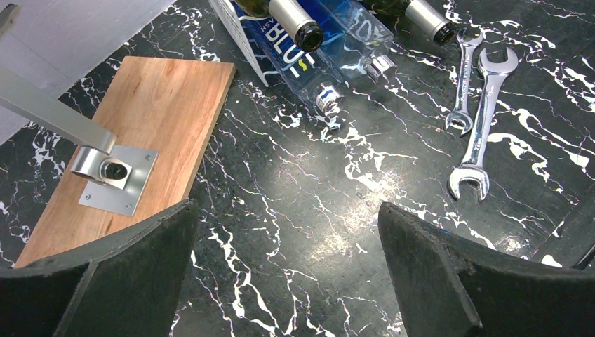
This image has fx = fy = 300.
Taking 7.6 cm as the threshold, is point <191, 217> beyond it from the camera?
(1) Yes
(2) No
1
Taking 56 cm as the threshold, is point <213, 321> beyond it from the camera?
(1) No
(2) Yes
1
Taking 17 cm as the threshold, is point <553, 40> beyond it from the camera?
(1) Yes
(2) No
1
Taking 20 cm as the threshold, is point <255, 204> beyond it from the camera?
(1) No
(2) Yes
2
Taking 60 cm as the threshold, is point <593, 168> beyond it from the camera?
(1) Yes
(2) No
2
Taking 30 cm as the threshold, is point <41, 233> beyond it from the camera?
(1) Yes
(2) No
1
